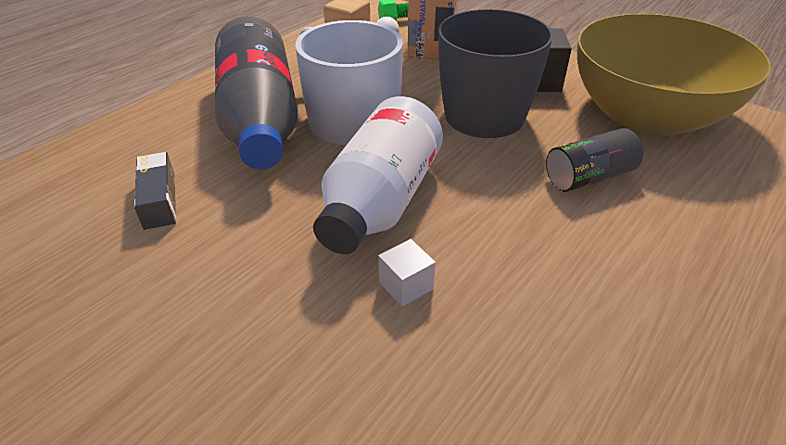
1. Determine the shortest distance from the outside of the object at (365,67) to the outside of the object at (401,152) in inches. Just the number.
0.5
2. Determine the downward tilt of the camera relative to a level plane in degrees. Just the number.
42
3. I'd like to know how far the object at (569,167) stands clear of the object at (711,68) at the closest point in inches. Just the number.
0.9
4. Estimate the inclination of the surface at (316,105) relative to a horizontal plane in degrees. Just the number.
87
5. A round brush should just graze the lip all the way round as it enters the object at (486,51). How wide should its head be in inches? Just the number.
3.3
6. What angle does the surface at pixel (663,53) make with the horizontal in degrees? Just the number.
58
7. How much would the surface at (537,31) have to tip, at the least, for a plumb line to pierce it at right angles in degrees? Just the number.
88
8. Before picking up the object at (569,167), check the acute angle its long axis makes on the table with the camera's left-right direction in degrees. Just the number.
24
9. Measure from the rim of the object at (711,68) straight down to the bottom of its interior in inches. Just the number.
2.0
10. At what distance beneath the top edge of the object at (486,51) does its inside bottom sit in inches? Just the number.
2.9
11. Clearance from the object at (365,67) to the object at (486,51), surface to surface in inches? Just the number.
1.1
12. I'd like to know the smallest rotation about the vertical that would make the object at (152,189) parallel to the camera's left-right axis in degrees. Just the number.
73
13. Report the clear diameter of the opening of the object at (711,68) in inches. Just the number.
5.6
